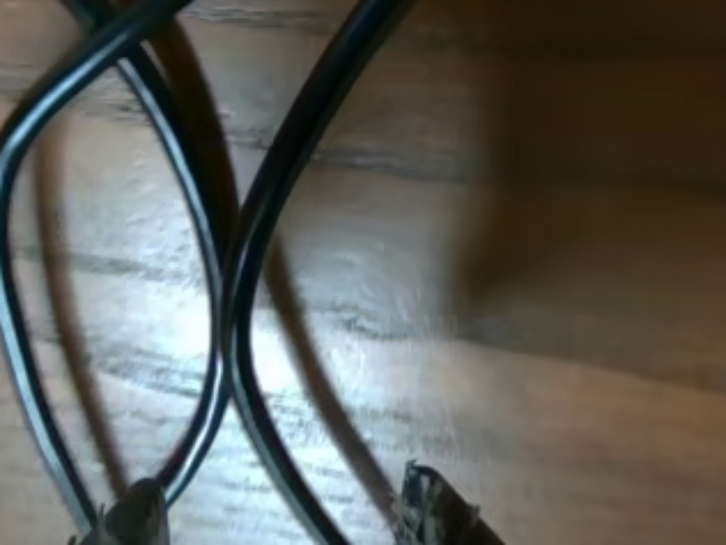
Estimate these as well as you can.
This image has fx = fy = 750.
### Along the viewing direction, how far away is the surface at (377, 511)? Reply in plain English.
The surface at (377, 511) sits 5.2 inches from the camera.

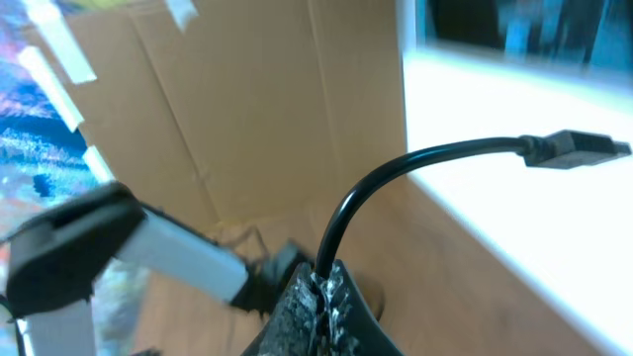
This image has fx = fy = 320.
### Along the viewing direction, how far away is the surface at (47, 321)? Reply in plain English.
The surface at (47, 321) sits 11.3 inches from the camera.

